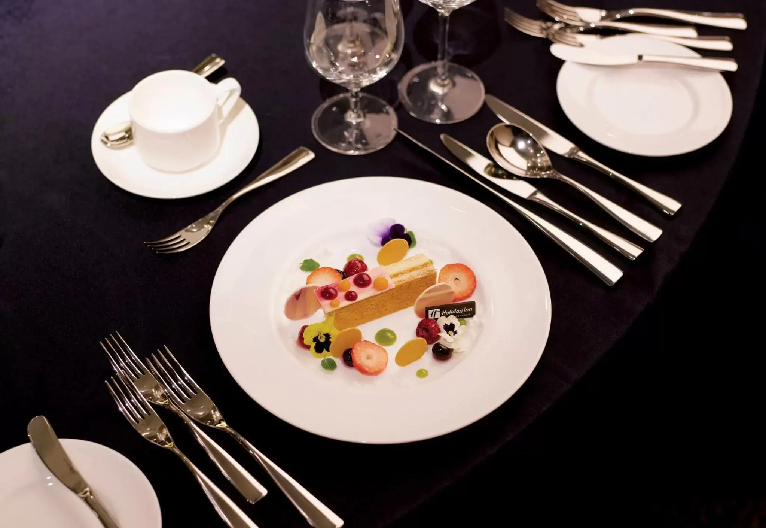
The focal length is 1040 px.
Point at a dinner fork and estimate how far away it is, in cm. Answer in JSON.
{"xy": [586, 38], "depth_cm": 102.7}
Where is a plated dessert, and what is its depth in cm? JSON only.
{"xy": [384, 306], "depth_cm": 84.3}
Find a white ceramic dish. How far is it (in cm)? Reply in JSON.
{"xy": [393, 388], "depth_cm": 79.4}
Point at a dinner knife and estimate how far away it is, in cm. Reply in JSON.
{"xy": [545, 227], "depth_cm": 88.6}
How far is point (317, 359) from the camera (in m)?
0.816
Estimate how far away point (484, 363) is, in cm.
79.6
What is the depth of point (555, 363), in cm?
81.3
